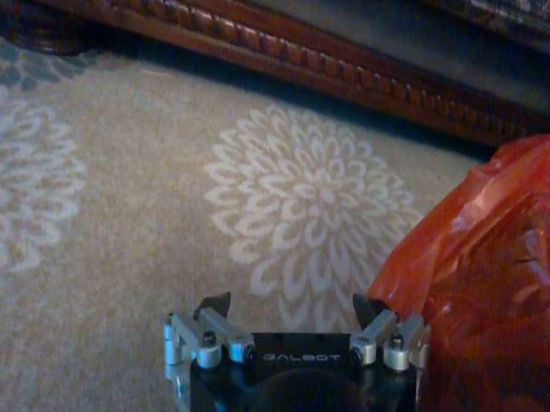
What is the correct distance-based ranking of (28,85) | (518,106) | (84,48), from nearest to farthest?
(28,85) < (84,48) < (518,106)

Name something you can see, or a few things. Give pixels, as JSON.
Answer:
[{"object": "bag", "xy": [481, 283]}]

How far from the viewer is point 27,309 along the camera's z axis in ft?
0.940

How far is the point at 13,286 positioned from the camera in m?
0.294

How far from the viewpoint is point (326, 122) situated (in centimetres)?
66.1

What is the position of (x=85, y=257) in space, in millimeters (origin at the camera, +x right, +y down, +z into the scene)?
(-232, 42, 332)

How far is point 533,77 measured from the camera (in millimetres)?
621

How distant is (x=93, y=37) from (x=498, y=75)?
86.1 cm

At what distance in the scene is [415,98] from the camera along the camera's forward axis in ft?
1.982

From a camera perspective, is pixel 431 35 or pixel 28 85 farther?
pixel 431 35

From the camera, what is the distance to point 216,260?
0.382 metres

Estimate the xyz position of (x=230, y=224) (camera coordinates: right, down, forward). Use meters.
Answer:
(-0.073, 0.016, 0.422)

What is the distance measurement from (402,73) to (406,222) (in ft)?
0.770

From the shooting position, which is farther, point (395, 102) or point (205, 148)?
point (395, 102)

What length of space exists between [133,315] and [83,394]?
0.226 feet

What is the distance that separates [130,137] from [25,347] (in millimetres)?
266

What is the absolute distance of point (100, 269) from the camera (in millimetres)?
329

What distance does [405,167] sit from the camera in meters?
0.670
